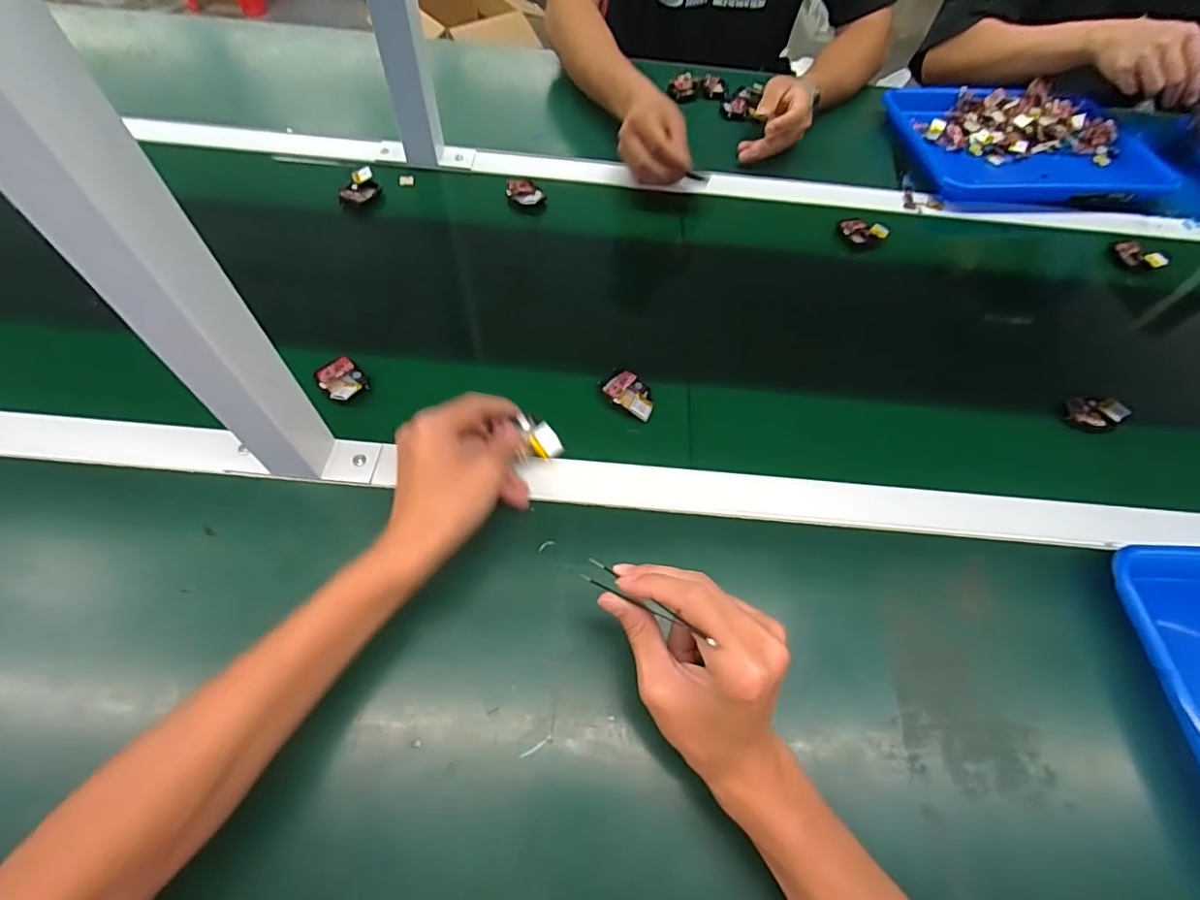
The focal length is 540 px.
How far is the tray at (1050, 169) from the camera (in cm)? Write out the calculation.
Edges: (882, 98), (1181, 184)
Physical span ≈ 43.0 cm
Apparent span = √((1181 - 882)² + (184 - 98)²) = 311 px
Depth = focal length × physical span / apparent span = 540 × 43.0 / 311 = 74.7 cm
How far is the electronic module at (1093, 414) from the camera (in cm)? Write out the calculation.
Edges: (1063, 412), (1131, 415)
Physical span ≈ 6.7 cm
Apparent span = √((1131 - 1063)² + (415 - 412)²) = 68 px
Depth = focal length × physical span / apparent span = 540 × 6.7 / 68 = 53.2 cm
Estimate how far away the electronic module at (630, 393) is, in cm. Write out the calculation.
Edges: (610, 376), (650, 417)
Physical span ≈ 5.3 cm
Apparent span = √((650 - 610)² + (417 - 376)²) = 57 px
Depth = focal length × physical span / apparent span = 540 × 5.3 / 57 = 50.2 cm
